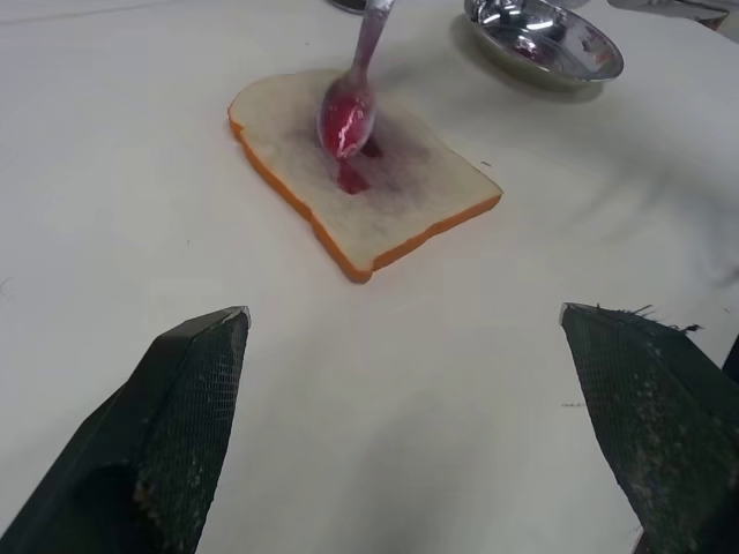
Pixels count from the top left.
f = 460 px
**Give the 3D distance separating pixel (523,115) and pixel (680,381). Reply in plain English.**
Close to 11.7 inches.

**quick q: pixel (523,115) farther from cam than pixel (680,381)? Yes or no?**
Yes

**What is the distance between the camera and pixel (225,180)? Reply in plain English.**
The camera is 8.6 inches from pixel (225,180).

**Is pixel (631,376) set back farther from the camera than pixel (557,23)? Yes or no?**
No

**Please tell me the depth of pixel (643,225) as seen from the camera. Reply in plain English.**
Somewhere near 11.0 inches.

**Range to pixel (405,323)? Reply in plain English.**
I'd say 7.6 inches.

